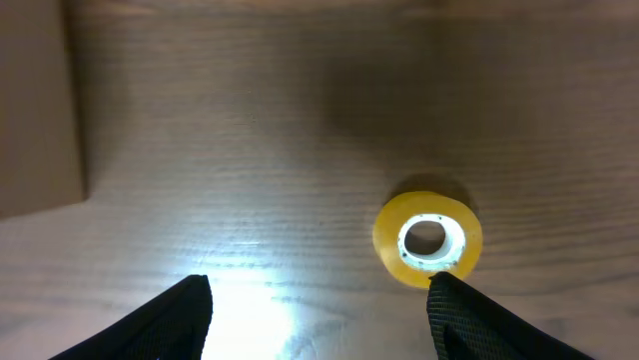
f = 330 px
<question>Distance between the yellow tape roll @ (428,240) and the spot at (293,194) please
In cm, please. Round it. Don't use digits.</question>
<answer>Nine centimetres.</answer>
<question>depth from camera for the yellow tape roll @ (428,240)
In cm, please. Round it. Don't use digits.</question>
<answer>Nineteen centimetres.</answer>
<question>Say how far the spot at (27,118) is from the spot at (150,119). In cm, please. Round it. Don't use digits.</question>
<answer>Five centimetres.</answer>
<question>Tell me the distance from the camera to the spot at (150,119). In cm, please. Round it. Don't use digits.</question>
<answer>Nineteen centimetres.</answer>
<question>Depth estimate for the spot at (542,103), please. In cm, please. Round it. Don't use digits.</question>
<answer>Nineteen centimetres.</answer>
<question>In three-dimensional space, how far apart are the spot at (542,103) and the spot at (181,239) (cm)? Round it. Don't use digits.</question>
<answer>Twenty-three centimetres.</answer>
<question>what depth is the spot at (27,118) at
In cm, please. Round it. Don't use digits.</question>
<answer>Sixteen centimetres.</answer>
